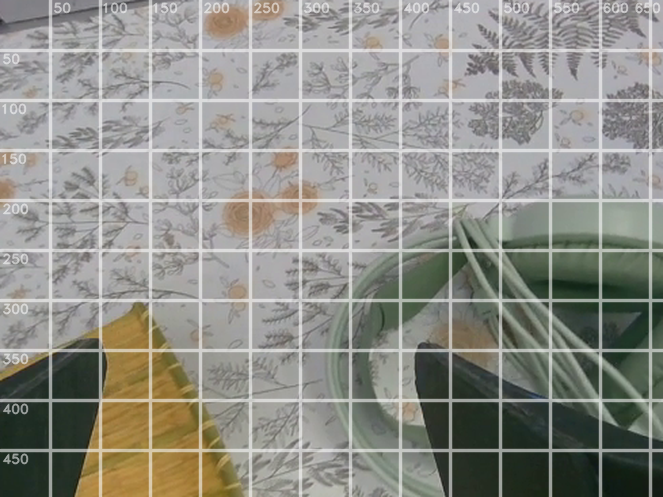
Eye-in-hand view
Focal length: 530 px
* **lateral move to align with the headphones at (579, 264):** right: 166 millimeters
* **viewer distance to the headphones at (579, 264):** 275 millimeters
